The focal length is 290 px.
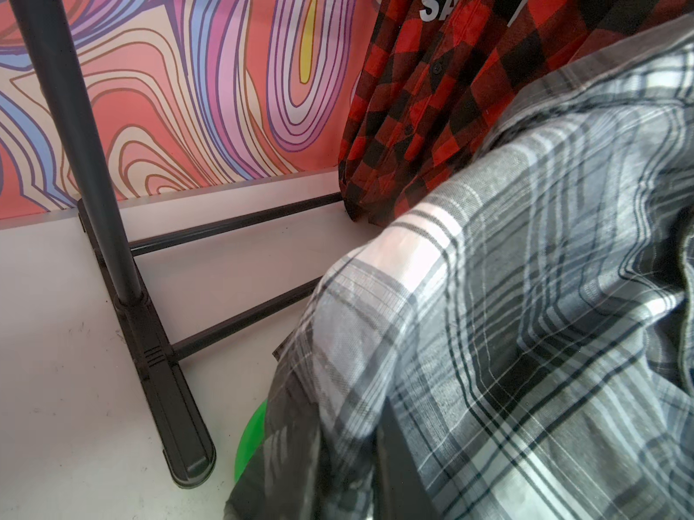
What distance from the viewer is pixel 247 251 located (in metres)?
0.474

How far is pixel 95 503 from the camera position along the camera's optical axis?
0.809ft

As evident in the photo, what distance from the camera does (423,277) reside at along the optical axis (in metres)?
0.082

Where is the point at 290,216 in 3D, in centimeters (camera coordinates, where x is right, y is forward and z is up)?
(-11.0, 56.0, 8.0)

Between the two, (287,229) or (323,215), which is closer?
(287,229)

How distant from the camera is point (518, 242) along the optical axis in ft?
0.397

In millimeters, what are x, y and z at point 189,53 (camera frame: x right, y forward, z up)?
(-230, 410, 281)

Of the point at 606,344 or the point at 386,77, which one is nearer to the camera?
the point at 606,344

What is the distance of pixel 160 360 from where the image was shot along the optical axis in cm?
30.1

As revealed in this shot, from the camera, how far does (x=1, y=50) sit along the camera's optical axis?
29.7 cm

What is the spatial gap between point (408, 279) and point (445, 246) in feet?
0.060

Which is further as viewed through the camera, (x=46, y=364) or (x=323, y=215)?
(x=323, y=215)

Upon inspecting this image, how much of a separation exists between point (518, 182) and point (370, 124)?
449 millimetres

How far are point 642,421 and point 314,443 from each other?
15.6cm

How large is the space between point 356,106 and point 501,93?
264 millimetres

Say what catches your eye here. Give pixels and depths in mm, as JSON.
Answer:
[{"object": "red-black shirt", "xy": [437, 113], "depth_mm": 426}]

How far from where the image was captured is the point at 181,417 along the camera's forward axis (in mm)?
280

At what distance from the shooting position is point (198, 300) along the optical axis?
394mm
